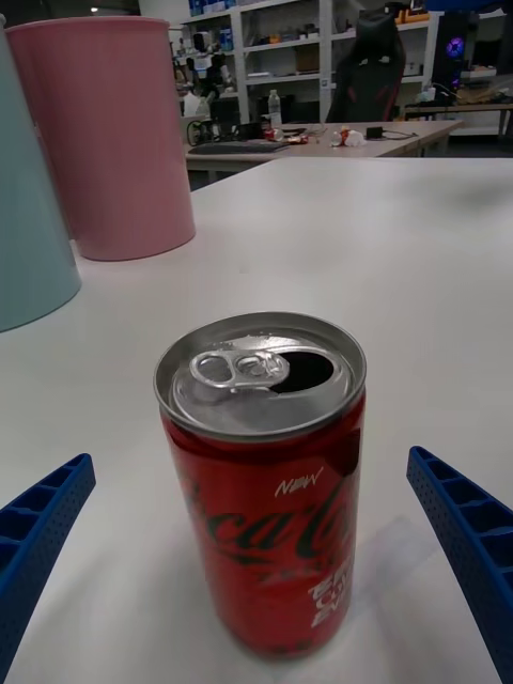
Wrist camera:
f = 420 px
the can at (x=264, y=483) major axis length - 10.9cm
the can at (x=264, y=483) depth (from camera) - 9.2cm
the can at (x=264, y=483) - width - 4.7cm
